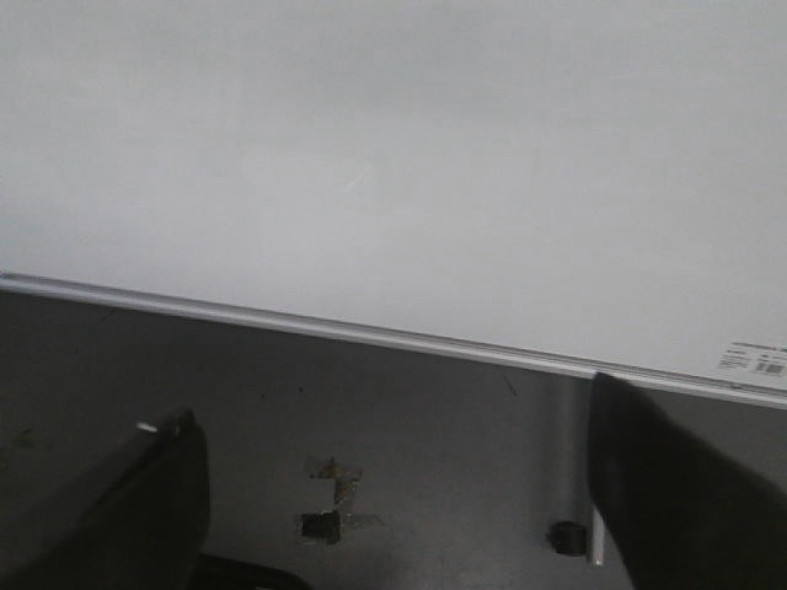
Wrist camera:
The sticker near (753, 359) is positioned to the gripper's right.
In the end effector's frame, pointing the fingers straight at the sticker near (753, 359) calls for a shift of 0.236 m to the right and 0.121 m down.
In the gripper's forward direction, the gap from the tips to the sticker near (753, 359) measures 0.266 m.
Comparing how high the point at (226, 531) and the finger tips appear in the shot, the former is lower.
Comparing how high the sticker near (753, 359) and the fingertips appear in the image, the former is higher.
